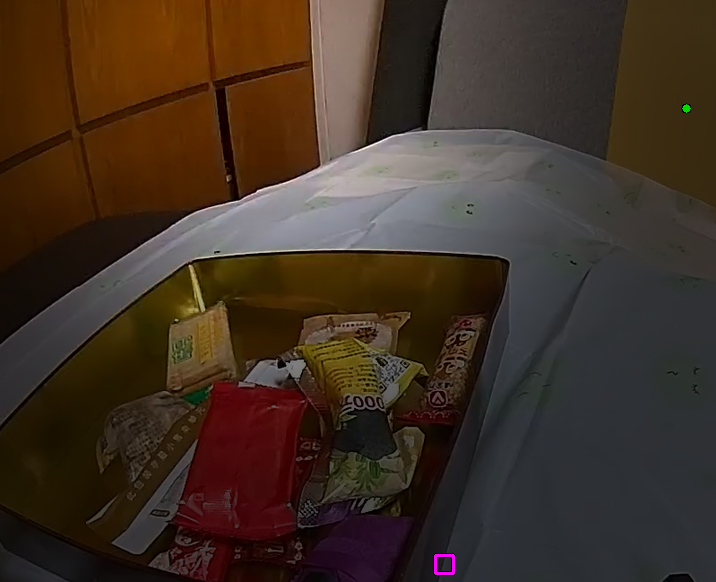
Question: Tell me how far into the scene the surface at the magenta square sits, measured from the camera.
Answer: 0.214m

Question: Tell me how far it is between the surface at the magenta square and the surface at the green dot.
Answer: 0.910m

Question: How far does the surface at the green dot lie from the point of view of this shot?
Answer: 0.810m

